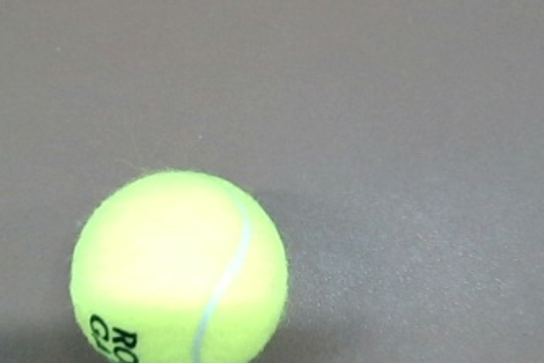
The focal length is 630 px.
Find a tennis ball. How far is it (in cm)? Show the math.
Pixel: (176, 267)
Opposite edges: (70, 279), (287, 279)
Size in pixels = 287 - 70 = 217 px
True size ≈ 6.5 cm
Distance = focal length · true size / size in pixels = 630 · 6.5 / 217 = 18.9 cm
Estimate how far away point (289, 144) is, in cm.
24.5
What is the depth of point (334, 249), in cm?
23.8
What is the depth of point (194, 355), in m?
0.180
